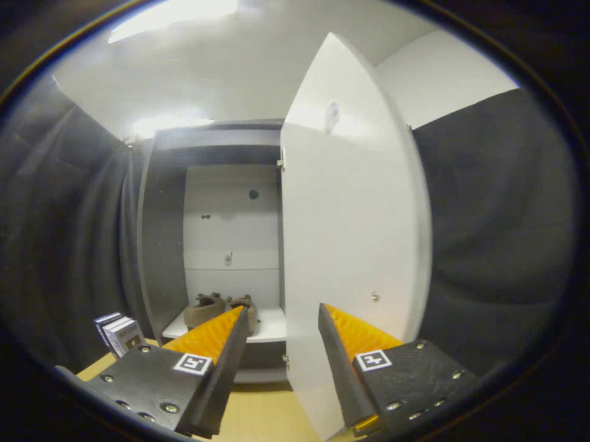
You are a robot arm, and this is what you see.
is point (333, 321) closer than 9 in to the camera
Answer yes or no.
=> yes
Pick the farther one: point (208, 168) or point (269, 121). Answer in a sentence.
=> Of point (208, 168) and point (269, 121), the one with the larger depth is point (208, 168).
Please verify whether the lens is less than 1.2 in from point (198, 351). Answer yes or no.
=> no
Guess how far point (153, 164) is from the lens. Answer in a sentence.
=> From where the picture was taken, point (153, 164) is about 15.1 in away.
From the camera, how far is point (173, 237)? Answer in a sentence.
=> Relative to the camera, point (173, 237) sits at a depth of 21.3 in.
